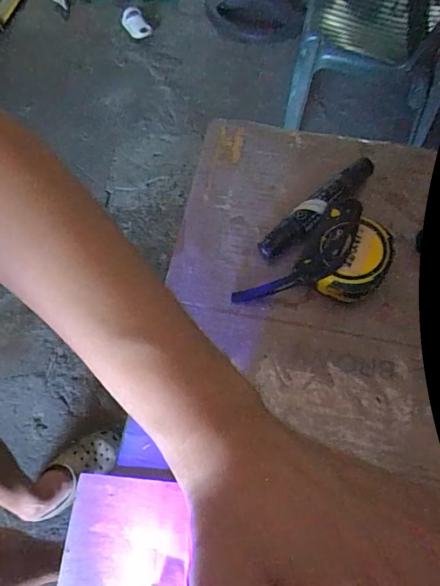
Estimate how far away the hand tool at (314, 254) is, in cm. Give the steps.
Edges: (237, 304), (355, 198)
Actual size across the line of sight ≈ 12.8 cm
Size in the image = √((355 - 237)² + (304 - 198)²) = 159 px
Focal length ≈ 420 px
Distance = focal length × actual size / size in the image = 420 × 12.8 / 159 = 33.8 cm
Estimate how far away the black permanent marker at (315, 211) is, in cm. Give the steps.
Edges: (261, 255), (372, 161)
Actual size across the line of sight ≈ 12.8 cm
Size in the image = √((372 - 261)² + (255 - 161)²) = 145 px
Distance = focal length × actual size / size in the image = 420 × 12.8 / 145 = 37.1 cm
